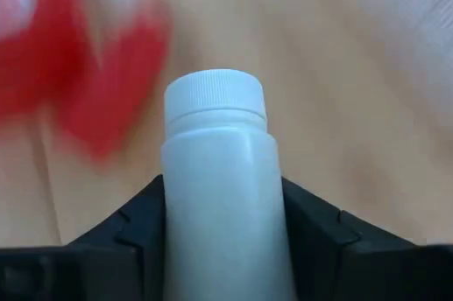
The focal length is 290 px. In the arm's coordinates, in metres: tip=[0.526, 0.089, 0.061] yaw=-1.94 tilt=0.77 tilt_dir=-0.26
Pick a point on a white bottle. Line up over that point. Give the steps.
White bottle: at (220, 204)
Going straight down, the gripper lands at: (228, 192)
Error right in the image ≈ -0.001 m
Error up in the image ≈ -0.010 m
Image right, in the arm's axes = (cos(yaw), sin(yaw)) = (cos(-1.94), sin(-1.94)) = (-0.361, -0.933)
Image up, in the arm's axes = (-sin(yaw), cos(yaw)) = (0.933, -0.361)
Move = error right × image right + error up × image up = -0.001 × (-0.361, -0.933) + (-0.010) × (0.933, -0.361) = (-0.009, 0.005) m
Goal = tip + move = (0.526, 0.089) + (-0.009, 0.005) = (0.517, 0.094) m
Length of the move = √((-0.009)² + 0.005²) = 0.010 m
Lined up to begin with (within 0.02 m)? 0.010 < 0.02, so yes
